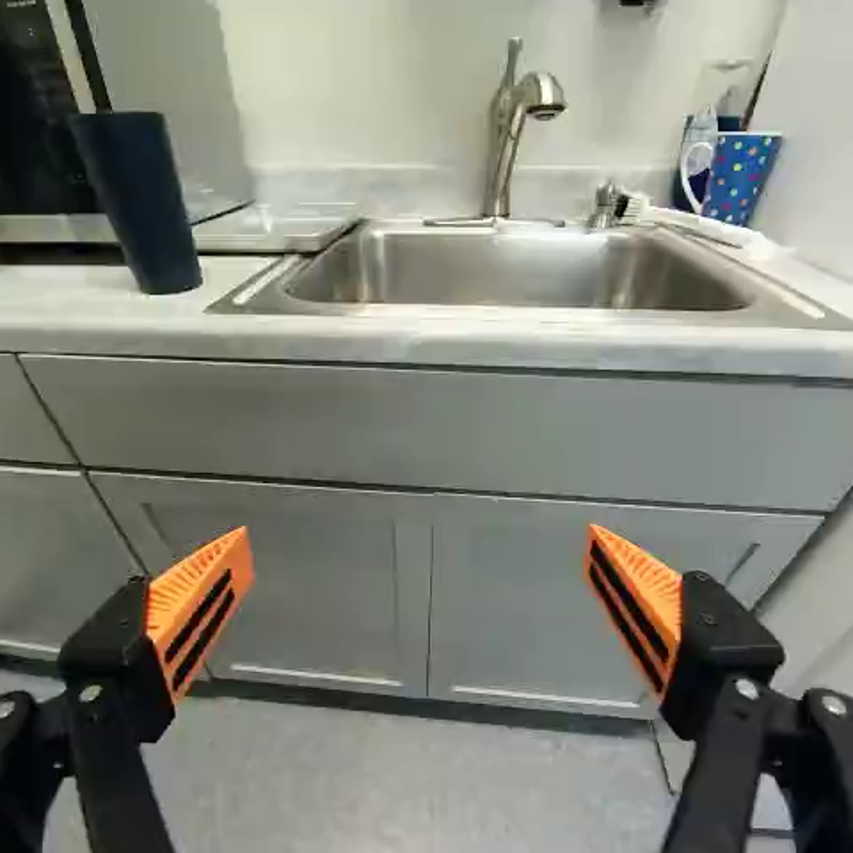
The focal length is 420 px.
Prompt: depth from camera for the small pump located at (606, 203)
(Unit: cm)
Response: Maybe 69.6 cm.

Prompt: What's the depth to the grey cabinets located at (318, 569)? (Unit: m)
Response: Estimated at 0.565 m.

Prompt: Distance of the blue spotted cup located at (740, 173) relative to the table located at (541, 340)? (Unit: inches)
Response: That's roughly 20.7 in.

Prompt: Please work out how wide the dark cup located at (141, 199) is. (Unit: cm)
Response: About 7.5 cm across.

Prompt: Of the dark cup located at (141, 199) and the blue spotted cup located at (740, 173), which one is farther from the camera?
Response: Probably the blue spotted cup.

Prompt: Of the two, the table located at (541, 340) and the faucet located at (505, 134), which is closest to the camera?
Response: That's the table.

